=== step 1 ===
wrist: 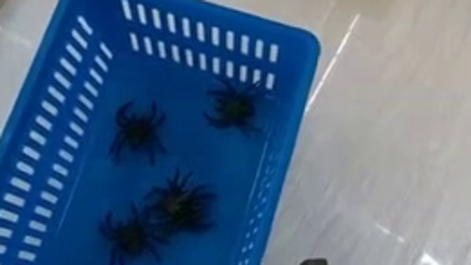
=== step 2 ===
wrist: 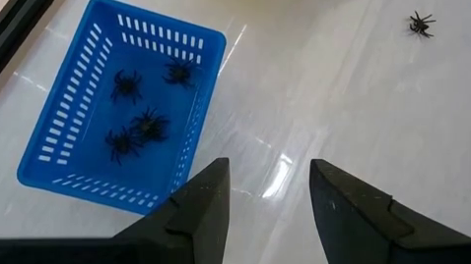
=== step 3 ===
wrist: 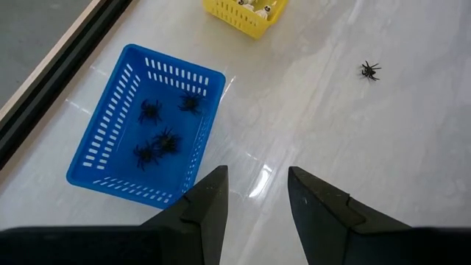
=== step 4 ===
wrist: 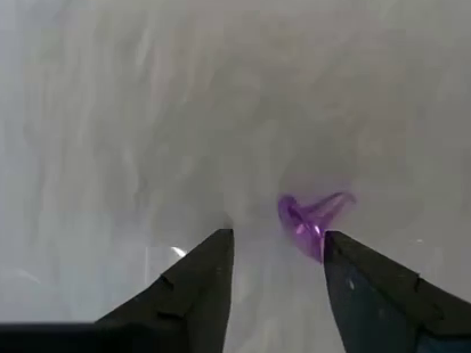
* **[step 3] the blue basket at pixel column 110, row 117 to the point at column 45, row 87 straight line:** 93 mm
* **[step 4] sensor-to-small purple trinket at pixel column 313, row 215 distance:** 112 mm
